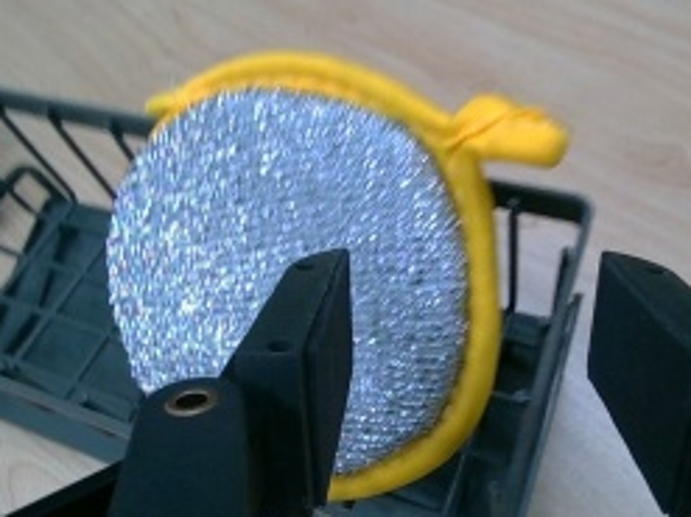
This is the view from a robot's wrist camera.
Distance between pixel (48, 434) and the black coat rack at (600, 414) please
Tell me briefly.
I don't see a black coat rack.
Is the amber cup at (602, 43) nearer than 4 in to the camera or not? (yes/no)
I can't answer that: there isn't an amber cup in the photo.
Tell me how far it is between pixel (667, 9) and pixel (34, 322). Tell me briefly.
Just about 14.2 in.
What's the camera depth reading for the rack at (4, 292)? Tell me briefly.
Looks like 10.3 in.
